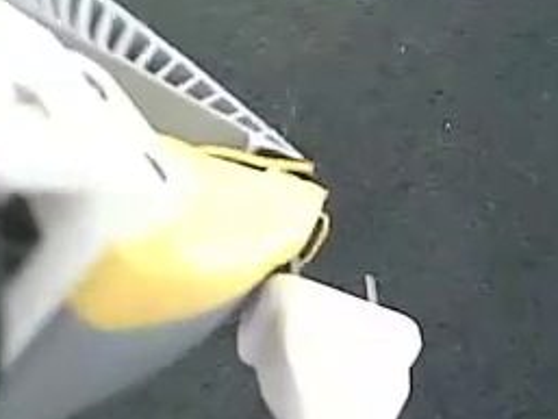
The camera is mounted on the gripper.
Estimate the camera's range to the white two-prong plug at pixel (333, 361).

about 0.127 m

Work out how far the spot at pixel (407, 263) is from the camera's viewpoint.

about 0.279 m

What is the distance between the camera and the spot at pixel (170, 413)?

about 0.250 m

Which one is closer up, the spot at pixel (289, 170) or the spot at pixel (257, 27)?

the spot at pixel (289, 170)

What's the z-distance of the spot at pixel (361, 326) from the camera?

about 0.132 m

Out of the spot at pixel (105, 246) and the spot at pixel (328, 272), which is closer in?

the spot at pixel (105, 246)

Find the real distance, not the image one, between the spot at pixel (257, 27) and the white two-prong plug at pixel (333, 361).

about 0.225 m

